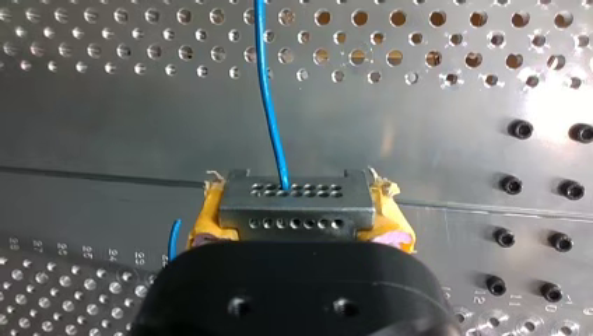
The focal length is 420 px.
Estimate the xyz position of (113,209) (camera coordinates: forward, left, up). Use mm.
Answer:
(282, 122, -25)

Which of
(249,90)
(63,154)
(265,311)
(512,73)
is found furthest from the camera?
(63,154)

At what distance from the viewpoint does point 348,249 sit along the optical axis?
0.085m

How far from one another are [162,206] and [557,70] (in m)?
0.240

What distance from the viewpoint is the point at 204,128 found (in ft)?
0.842

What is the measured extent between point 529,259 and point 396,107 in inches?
4.56

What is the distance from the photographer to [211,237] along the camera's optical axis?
11.5 centimetres

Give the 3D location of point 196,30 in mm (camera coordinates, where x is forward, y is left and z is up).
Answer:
(243, 57, 82)

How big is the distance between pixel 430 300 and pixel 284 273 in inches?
1.06

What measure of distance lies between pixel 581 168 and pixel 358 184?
166 millimetres

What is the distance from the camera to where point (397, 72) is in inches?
9.00

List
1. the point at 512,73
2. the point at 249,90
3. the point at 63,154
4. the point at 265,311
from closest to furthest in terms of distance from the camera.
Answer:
1. the point at 265,311
2. the point at 512,73
3. the point at 249,90
4. the point at 63,154

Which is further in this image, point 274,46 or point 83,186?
point 83,186

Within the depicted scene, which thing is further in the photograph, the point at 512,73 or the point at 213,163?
the point at 213,163

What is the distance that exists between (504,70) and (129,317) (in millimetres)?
287

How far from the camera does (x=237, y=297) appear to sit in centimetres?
7.4

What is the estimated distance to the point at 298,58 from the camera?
9.30 inches

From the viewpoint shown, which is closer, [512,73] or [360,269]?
[360,269]

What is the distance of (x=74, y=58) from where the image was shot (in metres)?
0.261

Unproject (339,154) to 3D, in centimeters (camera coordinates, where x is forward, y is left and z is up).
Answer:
(24.5, -2.6, 1.1)

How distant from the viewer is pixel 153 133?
264 mm

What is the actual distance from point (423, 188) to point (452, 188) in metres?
0.016

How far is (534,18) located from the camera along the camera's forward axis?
0.211 metres
